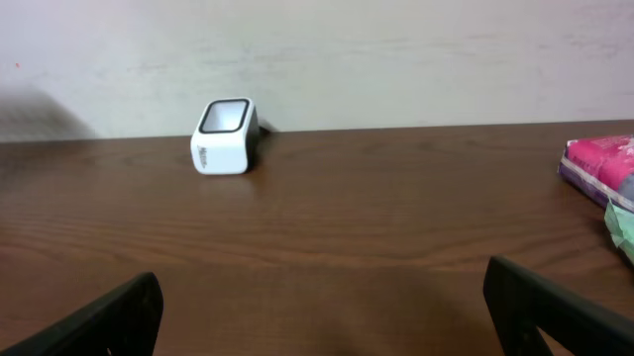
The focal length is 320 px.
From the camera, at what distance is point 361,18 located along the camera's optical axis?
1.632ft

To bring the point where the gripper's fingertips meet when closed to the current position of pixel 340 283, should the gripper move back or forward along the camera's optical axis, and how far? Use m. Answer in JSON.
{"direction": "forward", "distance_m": 0.209}

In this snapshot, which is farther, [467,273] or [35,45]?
[35,45]

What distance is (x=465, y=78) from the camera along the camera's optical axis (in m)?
0.536

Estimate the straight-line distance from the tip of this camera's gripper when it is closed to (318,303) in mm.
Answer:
207

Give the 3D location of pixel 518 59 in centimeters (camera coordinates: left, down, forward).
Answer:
(-32.9, -18.8, 51.2)

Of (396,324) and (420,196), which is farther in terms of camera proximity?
(420,196)

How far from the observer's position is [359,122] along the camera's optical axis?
0.595 m

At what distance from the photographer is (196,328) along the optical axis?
27.5cm

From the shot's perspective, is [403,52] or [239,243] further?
[403,52]

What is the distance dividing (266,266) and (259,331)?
7.3 cm

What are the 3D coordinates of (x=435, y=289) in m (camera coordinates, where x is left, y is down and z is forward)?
(-0.109, 0.101, 0.288)

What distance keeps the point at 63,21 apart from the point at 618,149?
2.740 ft

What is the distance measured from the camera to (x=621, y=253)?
0.992ft

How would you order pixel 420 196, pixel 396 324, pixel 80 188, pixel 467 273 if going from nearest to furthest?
pixel 396 324 < pixel 467 273 < pixel 420 196 < pixel 80 188

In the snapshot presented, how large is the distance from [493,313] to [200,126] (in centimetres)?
46.8

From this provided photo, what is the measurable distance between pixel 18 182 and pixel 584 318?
73.5 cm

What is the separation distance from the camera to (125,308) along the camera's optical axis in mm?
75

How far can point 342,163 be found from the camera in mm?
502

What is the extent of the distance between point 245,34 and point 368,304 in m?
0.456

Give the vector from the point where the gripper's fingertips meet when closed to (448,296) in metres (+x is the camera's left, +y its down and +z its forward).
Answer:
(-0.118, 0.070, 0.186)

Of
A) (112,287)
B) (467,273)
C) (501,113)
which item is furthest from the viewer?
(501,113)

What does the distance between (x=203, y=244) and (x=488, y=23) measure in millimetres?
518

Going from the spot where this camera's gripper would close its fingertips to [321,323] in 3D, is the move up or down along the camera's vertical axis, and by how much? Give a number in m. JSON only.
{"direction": "down", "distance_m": 0.089}

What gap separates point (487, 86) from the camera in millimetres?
538

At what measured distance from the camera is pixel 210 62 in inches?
22.11

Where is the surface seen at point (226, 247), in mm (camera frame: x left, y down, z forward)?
(98, 80, 361)
